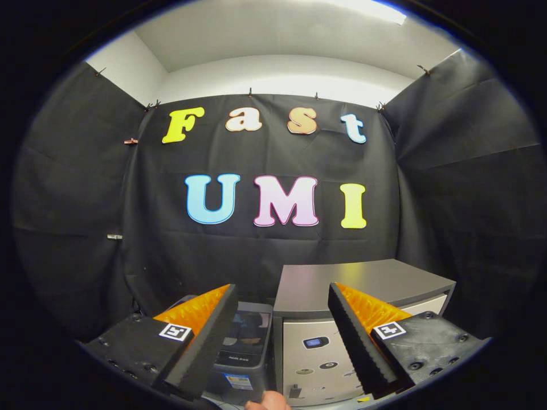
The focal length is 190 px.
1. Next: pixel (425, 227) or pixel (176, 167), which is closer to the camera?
Pixel (425, 227)
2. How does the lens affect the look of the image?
It is a wide fisheye view with curved edges and black corners.
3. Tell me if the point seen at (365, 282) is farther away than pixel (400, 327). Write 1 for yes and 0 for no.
1
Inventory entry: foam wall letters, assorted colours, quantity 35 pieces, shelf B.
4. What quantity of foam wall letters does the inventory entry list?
35 pieces
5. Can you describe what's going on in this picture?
A gripper with two orange and black fingers is pointed at a grey box-shaped unit and a dark container standing side by side. Behind them hangs a black curtain with colourful letters spelling "Fast UMI". The view is rounded by a fisheye lens.
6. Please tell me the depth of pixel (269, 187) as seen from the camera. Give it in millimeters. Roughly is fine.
About 1007 millimeters
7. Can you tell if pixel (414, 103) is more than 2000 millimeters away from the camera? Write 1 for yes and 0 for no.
0
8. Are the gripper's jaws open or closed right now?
They are open.
